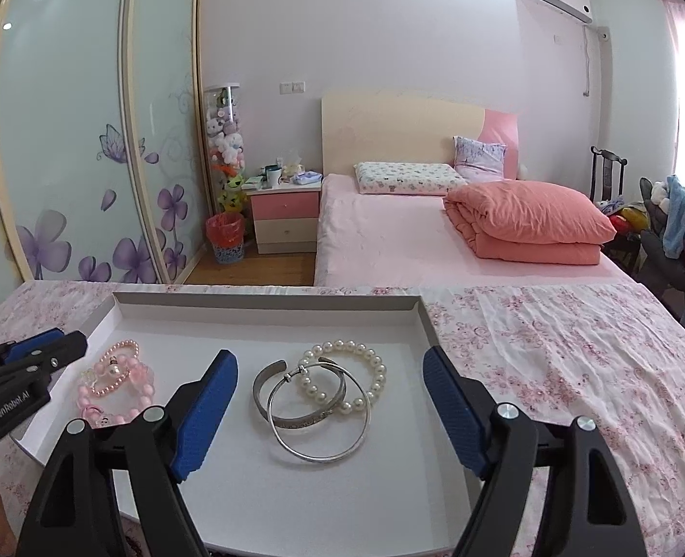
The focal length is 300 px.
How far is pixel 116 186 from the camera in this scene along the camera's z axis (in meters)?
1.034

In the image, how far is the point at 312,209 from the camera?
181.9 centimetres

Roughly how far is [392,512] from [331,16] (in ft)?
7.654

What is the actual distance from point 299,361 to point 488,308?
0.206 m

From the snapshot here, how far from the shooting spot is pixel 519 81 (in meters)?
1.645

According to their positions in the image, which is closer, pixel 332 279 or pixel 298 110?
pixel 332 279

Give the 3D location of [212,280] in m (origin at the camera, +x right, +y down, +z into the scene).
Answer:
(-0.799, 0.012, 1.718)

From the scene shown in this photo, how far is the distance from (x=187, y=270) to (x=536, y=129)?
111.58 inches

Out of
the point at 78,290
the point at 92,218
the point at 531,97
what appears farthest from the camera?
the point at 531,97

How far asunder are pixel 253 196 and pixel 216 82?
947 mm

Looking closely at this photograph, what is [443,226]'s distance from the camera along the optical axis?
126.8 centimetres

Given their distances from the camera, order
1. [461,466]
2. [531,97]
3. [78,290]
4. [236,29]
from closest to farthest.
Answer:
1. [461,466]
2. [78,290]
3. [236,29]
4. [531,97]

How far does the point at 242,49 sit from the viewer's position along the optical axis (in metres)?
1.541

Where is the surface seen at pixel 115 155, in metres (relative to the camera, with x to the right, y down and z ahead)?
(-1.034, -0.561, 0.988)

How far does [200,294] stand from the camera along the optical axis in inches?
10.39

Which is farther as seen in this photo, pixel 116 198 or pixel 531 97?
pixel 531 97

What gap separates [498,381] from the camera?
0.700 ft

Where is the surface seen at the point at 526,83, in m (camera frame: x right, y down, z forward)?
(1.474, -1.523, 1.642)

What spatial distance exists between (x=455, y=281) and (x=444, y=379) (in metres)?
0.880

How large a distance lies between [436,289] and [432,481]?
0.220 metres

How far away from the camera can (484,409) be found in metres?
0.073

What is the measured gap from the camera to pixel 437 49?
1.575m
